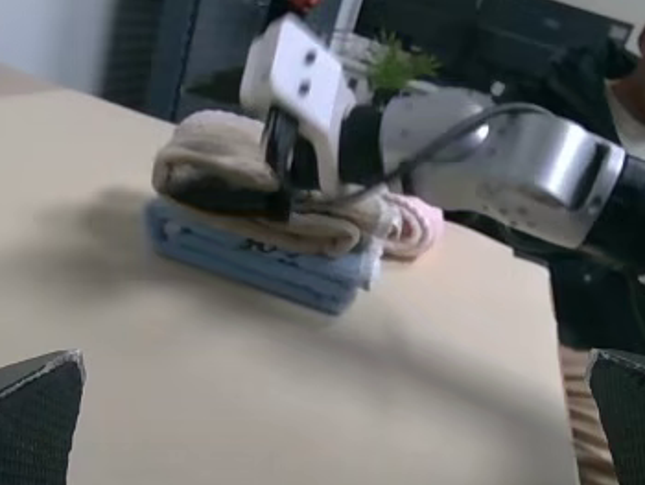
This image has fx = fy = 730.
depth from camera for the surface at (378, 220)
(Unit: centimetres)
49 cm.
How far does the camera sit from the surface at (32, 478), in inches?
3 in.
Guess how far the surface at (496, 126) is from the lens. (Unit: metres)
0.41 m.
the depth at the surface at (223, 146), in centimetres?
47 cm.
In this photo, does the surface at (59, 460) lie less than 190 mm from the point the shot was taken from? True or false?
True.
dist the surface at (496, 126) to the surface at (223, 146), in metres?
0.17 m.
